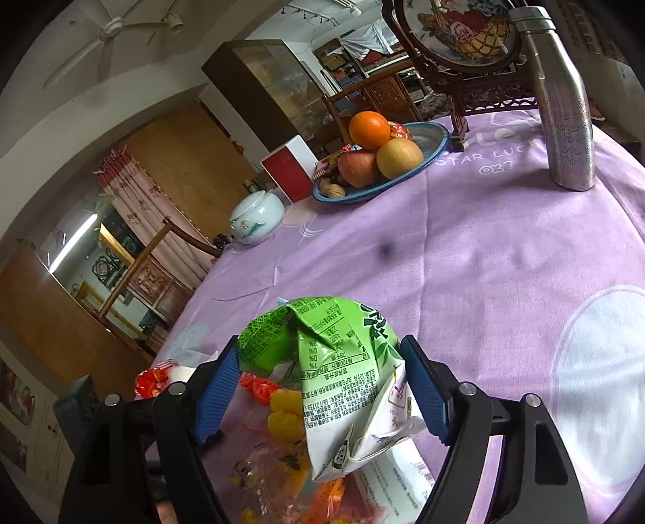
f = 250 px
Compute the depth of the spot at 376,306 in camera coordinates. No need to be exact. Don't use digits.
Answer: Nine inches
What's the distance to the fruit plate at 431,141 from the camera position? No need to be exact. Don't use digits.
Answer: Sixteen inches
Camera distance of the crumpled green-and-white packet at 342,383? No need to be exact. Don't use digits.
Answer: Four inches
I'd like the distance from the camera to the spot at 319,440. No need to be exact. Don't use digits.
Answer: Three inches
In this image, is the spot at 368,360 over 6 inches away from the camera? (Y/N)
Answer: N
